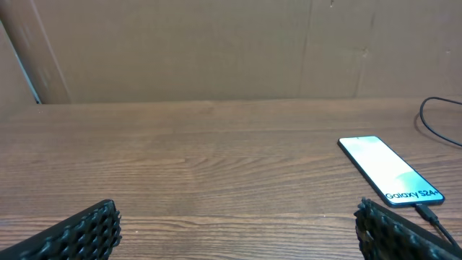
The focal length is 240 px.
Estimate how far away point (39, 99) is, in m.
0.658
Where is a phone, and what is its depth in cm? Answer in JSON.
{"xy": [400, 185], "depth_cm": 32.4}
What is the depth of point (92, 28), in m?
0.552
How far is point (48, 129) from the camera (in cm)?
51.0
